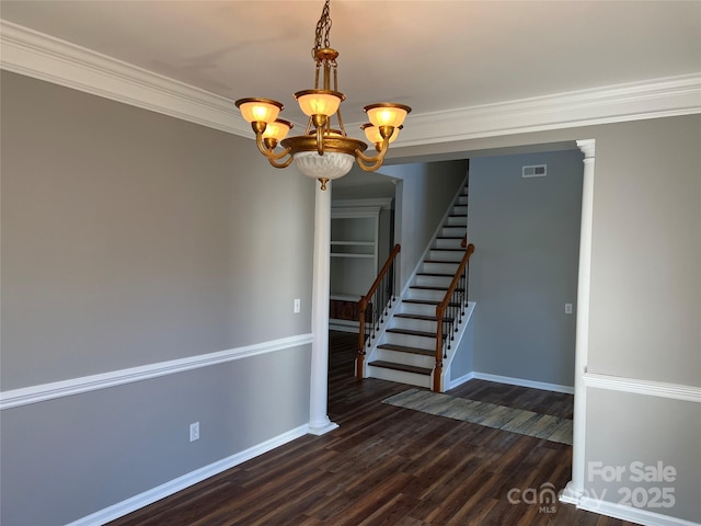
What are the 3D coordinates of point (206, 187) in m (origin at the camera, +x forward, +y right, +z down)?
(3.38, -0.98, -0.51)

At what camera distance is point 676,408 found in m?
2.90

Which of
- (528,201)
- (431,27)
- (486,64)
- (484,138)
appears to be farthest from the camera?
(528,201)

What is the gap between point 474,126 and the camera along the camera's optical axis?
3.52 metres

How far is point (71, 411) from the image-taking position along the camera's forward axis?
8.82 feet

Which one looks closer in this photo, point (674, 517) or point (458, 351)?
point (674, 517)

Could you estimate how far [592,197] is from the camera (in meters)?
3.17

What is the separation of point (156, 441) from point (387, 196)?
633 centimetres

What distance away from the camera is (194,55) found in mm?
2629

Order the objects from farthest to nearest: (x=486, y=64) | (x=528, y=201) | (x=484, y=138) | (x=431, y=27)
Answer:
(x=528, y=201) > (x=484, y=138) > (x=486, y=64) > (x=431, y=27)

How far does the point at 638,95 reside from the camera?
116 inches

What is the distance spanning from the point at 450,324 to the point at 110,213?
442 centimetres

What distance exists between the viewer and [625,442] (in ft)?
10.0

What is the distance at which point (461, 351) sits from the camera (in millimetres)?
6105

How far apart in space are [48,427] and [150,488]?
797 mm

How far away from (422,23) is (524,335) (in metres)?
4.62

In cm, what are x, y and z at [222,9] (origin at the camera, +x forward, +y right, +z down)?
(211, -54, -107)

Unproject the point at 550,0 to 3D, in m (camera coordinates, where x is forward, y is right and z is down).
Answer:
(1.97, 0.79, -1.04)

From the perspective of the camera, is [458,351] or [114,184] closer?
[114,184]

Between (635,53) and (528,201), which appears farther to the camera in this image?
(528,201)

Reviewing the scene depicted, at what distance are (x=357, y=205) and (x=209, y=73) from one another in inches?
248

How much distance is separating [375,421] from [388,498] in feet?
4.79

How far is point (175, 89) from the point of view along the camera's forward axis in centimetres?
310
